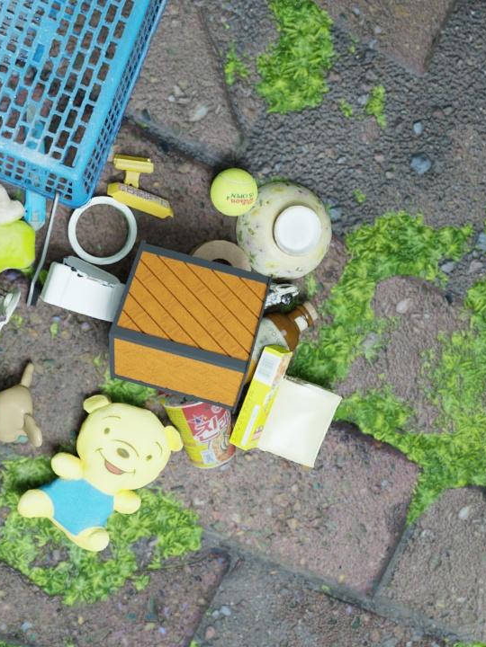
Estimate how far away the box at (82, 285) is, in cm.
110.0
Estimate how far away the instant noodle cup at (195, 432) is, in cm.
116.8
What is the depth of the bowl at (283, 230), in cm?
117.6
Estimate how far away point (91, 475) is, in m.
1.10
